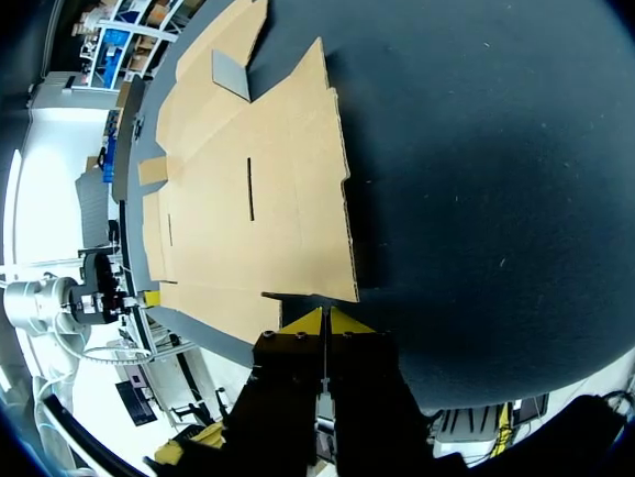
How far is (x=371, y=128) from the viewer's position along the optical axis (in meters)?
0.099

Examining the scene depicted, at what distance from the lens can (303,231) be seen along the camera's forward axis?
119 mm

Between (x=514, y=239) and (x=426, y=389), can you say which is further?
(x=426, y=389)

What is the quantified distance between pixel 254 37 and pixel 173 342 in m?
3.121

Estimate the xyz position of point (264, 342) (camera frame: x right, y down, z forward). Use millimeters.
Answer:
(-20, 38, 77)

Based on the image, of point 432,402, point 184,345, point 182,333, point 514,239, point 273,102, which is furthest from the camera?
point 184,345

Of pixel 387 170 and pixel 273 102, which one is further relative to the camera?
pixel 273 102

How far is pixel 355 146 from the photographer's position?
105 mm

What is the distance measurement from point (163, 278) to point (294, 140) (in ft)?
1.007

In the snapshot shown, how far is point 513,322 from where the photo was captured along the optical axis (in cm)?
6.6

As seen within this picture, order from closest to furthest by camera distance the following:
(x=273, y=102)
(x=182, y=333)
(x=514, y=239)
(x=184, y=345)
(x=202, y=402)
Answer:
(x=514, y=239), (x=273, y=102), (x=182, y=333), (x=184, y=345), (x=202, y=402)

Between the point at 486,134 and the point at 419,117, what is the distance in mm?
31

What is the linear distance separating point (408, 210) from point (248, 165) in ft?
0.365

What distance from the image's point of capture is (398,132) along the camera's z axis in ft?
0.300

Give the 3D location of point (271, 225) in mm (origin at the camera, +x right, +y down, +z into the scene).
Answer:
(-28, -8, 139)

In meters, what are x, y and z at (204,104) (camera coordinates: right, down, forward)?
(-0.123, -0.141, 0.196)

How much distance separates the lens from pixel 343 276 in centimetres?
9.0

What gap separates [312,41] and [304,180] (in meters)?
0.104

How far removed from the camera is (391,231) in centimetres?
9.8

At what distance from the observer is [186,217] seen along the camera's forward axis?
22.6 cm

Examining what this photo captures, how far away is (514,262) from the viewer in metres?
0.067

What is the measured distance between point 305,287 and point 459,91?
123mm
